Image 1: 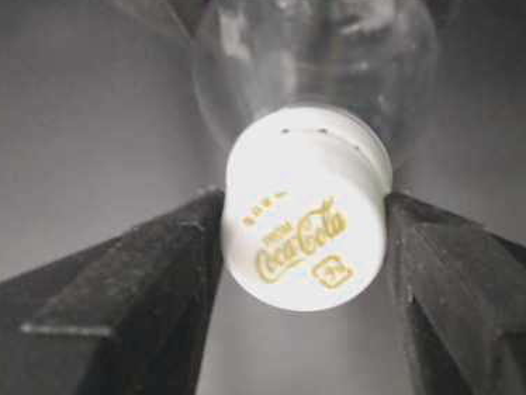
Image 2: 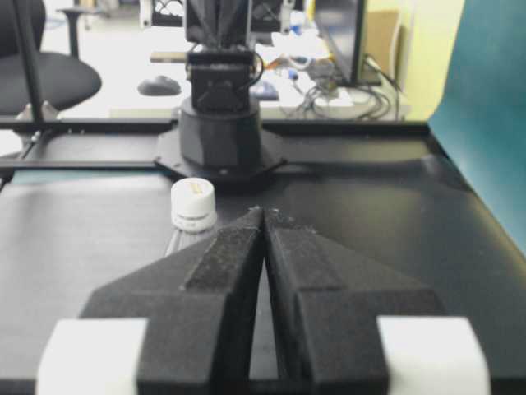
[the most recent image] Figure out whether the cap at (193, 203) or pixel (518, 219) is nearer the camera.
The cap at (193, 203), by the look of it.
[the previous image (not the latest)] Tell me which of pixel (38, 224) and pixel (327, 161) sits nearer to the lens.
It's pixel (327, 161).
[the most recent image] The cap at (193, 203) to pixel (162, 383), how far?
29.8 cm or so.
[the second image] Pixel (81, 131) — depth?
Around 97.0 cm.
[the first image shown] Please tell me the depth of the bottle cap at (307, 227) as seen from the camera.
Looks like 15.6 cm.
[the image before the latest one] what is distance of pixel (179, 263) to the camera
12.2 cm.
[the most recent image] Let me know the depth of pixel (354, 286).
Maybe 9.1 cm.
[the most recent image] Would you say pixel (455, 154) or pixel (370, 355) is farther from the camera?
pixel (455, 154)
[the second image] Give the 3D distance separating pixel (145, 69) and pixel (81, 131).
Estimated: 51.2 cm.
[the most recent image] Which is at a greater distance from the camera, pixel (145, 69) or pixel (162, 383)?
Pixel (145, 69) is the more distant one.
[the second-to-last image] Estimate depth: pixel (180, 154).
It's about 37.8 cm away.
